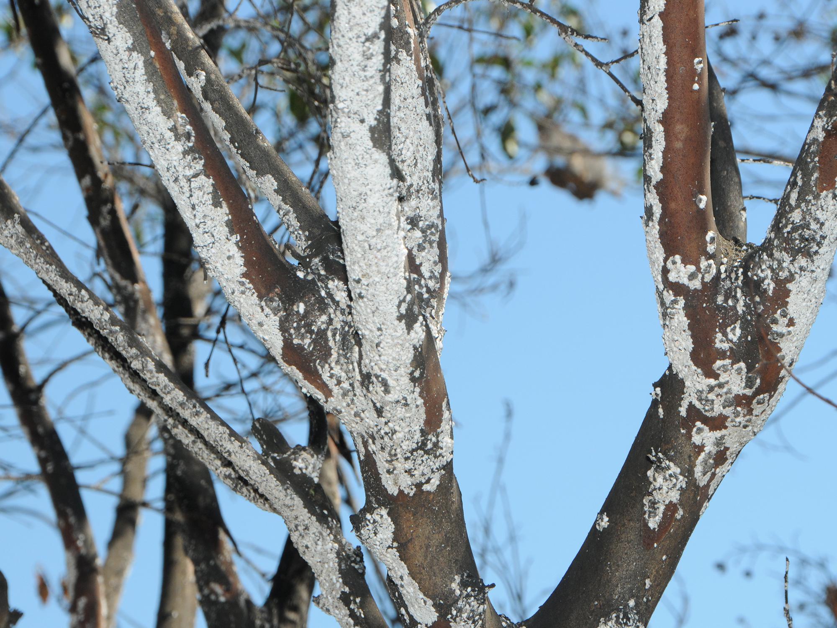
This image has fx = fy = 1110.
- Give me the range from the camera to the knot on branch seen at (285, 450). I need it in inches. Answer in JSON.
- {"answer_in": 41.8}
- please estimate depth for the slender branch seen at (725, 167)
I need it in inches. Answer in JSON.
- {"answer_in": 41.1}
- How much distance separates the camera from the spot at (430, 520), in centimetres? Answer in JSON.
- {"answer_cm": 97.7}
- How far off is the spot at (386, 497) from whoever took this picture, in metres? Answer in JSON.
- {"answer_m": 0.973}
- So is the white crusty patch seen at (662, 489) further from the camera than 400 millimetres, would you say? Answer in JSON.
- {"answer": true}
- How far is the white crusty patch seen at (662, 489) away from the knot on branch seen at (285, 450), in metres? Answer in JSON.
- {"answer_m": 0.354}
